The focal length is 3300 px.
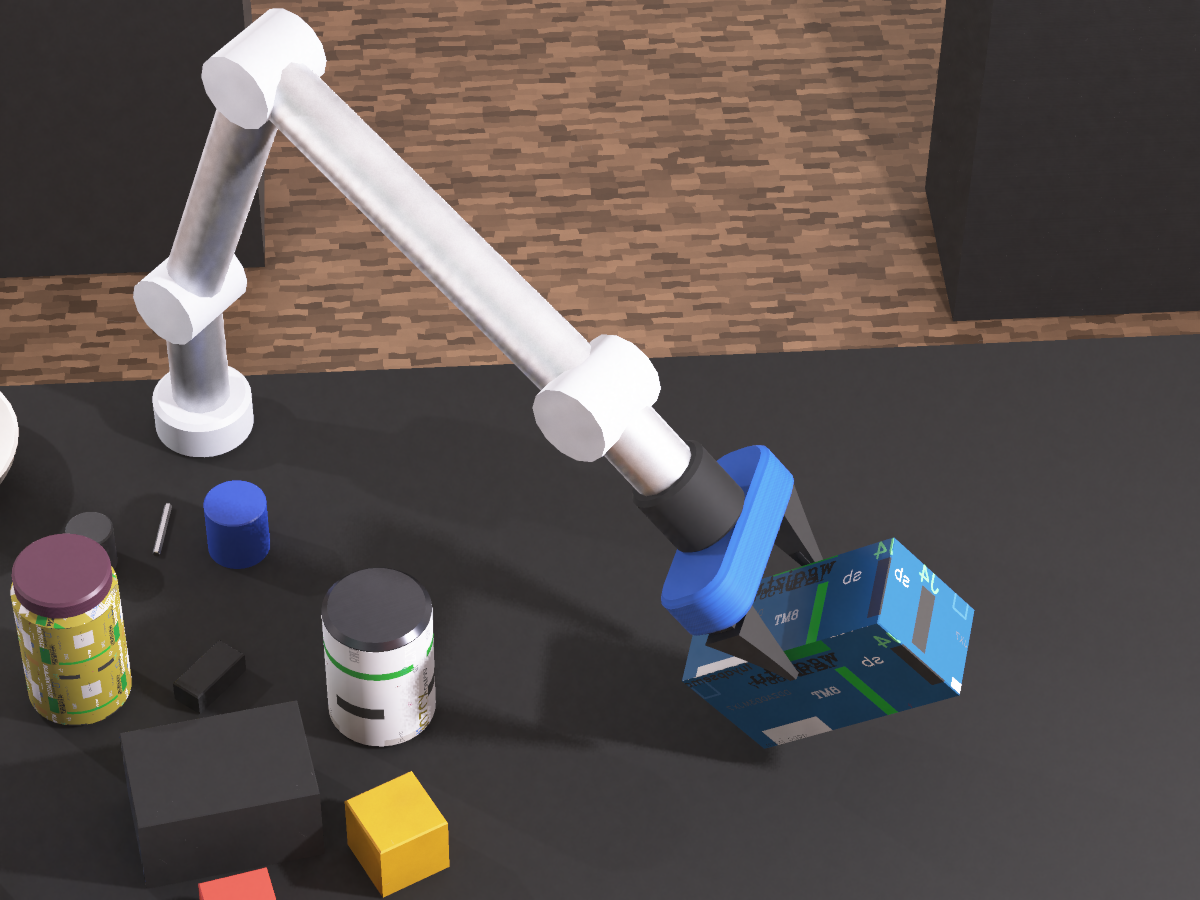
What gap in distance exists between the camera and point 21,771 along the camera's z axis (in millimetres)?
2241

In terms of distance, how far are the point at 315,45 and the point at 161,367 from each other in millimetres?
1518

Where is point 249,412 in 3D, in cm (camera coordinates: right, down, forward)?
(-26.0, -2.8, 244.3)

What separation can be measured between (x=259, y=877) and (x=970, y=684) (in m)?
0.522

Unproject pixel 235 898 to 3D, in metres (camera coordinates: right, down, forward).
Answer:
(-0.234, 0.288, 2.115)

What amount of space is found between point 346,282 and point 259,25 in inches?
62.36

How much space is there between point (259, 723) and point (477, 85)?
1.876 metres

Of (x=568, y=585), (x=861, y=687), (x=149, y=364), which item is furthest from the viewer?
(x=149, y=364)

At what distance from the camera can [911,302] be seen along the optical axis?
3.708 metres

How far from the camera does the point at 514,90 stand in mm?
3950

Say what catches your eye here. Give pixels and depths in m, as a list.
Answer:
- can (379, 656): 2.183 m
- cylinder (237, 524): 2.334 m

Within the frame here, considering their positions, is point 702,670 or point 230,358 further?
point 230,358

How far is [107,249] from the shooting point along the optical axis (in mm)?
3691

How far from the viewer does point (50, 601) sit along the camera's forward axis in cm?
217.6

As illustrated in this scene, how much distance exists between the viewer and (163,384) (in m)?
2.446

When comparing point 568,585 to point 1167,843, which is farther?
point 568,585

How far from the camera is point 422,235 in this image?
208.4 cm

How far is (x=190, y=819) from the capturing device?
2133 mm
